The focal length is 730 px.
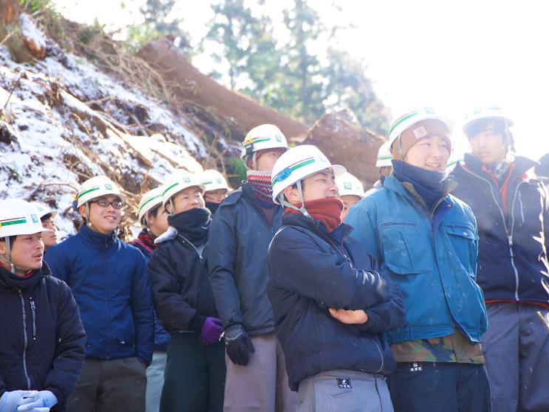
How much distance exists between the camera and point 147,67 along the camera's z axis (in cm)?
1195

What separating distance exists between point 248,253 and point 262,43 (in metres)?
18.7

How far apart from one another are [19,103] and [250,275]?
4.48 metres

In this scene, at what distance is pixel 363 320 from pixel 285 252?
1.72ft

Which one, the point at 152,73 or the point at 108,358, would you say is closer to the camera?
the point at 108,358

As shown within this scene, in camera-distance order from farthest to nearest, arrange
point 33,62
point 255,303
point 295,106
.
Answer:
point 295,106, point 33,62, point 255,303

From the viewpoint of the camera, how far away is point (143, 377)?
559cm

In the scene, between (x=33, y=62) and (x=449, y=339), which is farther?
(x=33, y=62)

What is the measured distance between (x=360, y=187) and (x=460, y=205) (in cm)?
237

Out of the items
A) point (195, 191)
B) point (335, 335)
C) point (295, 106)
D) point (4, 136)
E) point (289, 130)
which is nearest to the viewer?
point (335, 335)

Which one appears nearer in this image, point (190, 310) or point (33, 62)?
point (190, 310)

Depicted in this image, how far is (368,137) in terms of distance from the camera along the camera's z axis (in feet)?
34.8

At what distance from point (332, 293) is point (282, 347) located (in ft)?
1.49

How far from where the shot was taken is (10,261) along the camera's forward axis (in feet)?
14.8

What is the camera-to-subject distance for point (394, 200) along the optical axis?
426 centimetres

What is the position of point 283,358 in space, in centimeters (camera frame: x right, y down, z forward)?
(6, 105, 500)

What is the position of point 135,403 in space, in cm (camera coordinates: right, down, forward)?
(-105, 149, 552)

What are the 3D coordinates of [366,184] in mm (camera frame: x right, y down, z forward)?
(1308, -301, 10318)

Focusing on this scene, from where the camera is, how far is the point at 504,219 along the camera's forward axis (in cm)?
498

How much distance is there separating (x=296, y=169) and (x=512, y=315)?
1860 mm

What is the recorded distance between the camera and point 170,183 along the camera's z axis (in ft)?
20.4

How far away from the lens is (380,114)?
21.6 m

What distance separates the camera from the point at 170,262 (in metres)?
5.90
